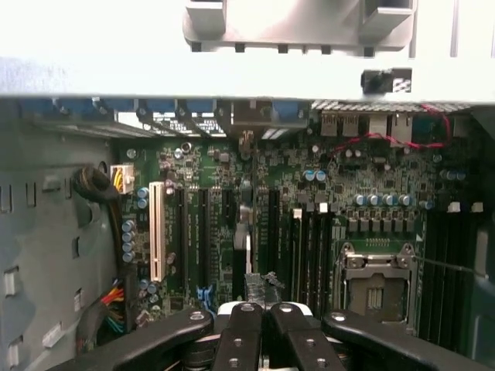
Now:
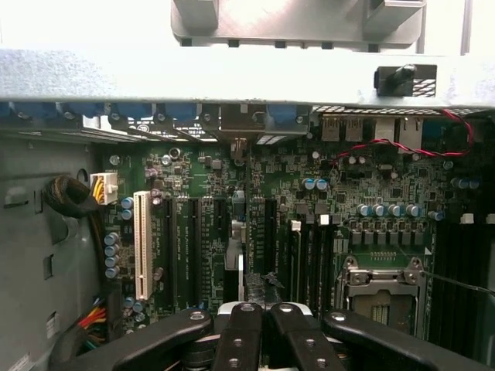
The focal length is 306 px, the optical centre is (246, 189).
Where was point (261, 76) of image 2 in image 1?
[269, 77]
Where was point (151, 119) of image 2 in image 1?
[173, 114]
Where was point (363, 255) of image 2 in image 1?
[359, 241]
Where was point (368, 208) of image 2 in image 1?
[363, 198]
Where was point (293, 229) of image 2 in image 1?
[295, 216]
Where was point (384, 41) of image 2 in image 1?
[378, 44]
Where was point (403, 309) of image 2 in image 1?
[396, 291]
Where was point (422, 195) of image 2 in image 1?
[414, 186]
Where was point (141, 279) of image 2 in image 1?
[156, 262]
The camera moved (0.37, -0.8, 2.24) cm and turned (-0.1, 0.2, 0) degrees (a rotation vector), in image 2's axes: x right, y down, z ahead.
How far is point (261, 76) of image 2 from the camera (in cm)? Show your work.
In image 1: (269, 77)
Lens distortion: small
Corrected for the turn = (269, 77) rotated by (0.1, -0.2, 0) degrees = (268, 76)
Parallax in x = 268 - 261 = 7 px, too small to triangulate
Depth ≈ 9.3 cm
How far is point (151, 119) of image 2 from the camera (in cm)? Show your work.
In image 1: (173, 114)
Lens distortion: small
Corrected for the turn = (173, 114) rotated by (0.1, -0.2, 0) degrees = (172, 113)
Parallax in x = 172 - 151 = 21 px
Pixels from centre = 172 - 246 = -74 px
Depth = (focal length × move right - pixels from centre × move ahead) / parallax = (306 × 0.37 - (-74) × 2.24) / 21 = (113.22 - (-165.76)) / 21 = 278.98 / 21 = 13.3 cm
